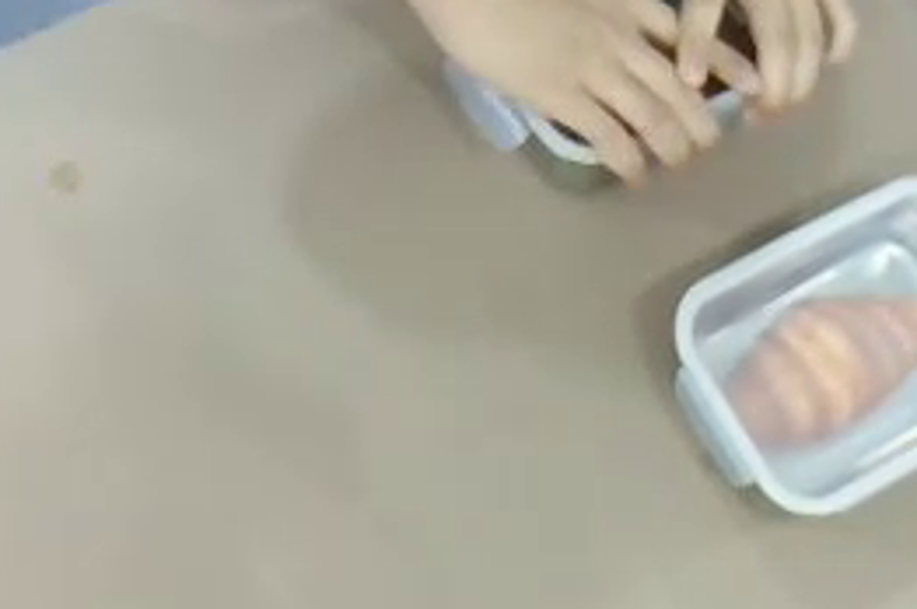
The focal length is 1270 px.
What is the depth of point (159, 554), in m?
0.64
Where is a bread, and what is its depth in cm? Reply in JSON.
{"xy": [834, 358], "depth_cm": 62.8}
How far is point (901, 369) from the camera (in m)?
0.65
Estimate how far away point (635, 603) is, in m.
0.65
